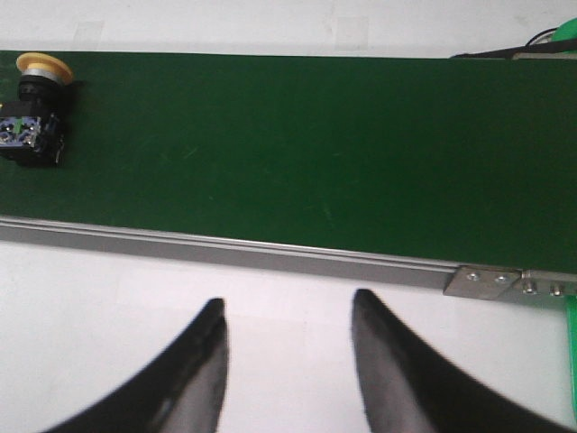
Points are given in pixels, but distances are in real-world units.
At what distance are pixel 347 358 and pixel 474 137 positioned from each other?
0.173 m

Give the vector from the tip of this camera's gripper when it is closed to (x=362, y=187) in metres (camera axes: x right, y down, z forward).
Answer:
(0.045, -0.045, 0.168)

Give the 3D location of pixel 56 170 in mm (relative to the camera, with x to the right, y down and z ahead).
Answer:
(-169, -26, 319)

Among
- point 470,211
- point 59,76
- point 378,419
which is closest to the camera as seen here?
point 378,419

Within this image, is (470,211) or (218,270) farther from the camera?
(218,270)

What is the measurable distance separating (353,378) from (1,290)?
29.0 cm

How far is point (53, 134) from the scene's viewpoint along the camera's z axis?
1.055 feet

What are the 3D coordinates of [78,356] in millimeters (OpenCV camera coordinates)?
(-160, 112, 334)

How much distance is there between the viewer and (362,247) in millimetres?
270

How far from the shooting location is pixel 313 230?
0.279 meters

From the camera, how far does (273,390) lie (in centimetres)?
30.9

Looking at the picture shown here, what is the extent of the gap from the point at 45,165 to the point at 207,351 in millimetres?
289

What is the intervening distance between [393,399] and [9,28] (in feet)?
1.929

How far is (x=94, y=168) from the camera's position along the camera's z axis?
316 mm

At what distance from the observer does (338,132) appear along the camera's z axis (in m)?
0.303

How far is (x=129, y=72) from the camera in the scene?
34.5 centimetres

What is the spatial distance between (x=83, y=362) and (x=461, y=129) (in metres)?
0.317

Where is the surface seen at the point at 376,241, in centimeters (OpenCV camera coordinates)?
(5.2, 2.1, 27.0)

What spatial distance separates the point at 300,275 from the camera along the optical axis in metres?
0.338

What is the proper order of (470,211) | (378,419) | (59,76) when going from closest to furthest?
1. (378,419)
2. (470,211)
3. (59,76)

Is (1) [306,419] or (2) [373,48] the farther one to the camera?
(2) [373,48]

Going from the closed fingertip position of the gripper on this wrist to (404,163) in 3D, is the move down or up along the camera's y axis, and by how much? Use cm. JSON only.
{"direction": "up", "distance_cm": 6.0}

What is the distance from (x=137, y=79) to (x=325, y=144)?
15.8cm

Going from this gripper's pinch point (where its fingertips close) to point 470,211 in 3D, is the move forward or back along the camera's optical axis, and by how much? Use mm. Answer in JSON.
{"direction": "forward", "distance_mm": 153}

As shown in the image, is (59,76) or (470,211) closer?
(470,211)

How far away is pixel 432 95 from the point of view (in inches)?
12.00

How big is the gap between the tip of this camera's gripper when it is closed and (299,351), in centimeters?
21.2
